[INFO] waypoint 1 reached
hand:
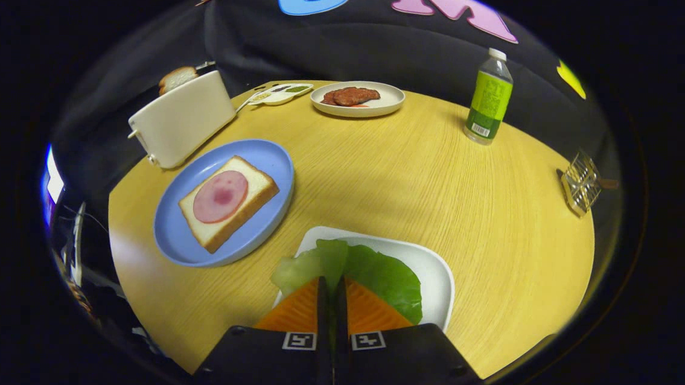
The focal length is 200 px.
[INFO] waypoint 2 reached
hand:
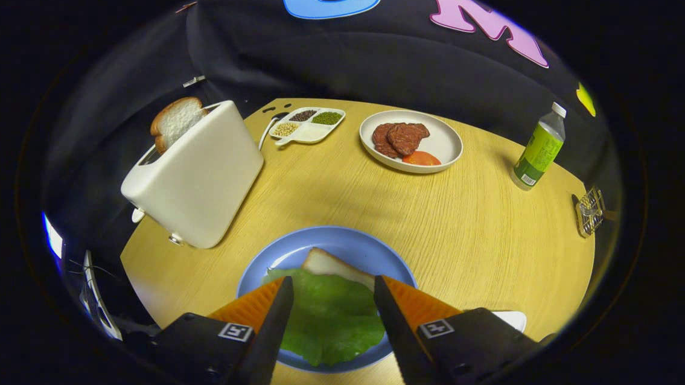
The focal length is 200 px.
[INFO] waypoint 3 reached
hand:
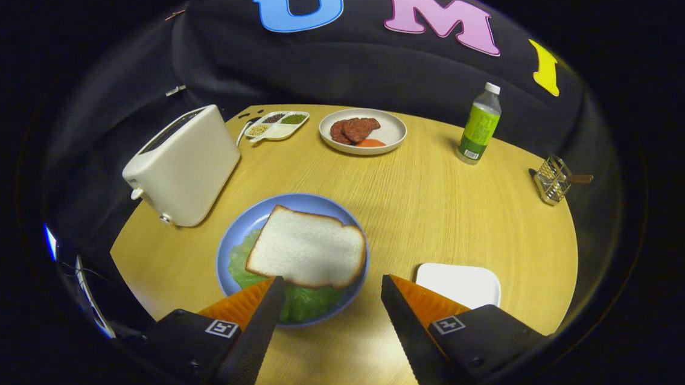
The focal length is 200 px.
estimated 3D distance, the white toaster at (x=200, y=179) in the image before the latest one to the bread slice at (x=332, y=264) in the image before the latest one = 204mm.
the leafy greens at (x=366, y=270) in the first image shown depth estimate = 141mm.
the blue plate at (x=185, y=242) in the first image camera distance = 174mm.
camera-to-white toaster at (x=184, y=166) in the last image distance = 232mm.
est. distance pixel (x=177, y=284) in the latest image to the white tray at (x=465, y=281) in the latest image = 444mm.
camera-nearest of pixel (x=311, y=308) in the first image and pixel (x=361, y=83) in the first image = Pixel (x=311, y=308) in the first image.
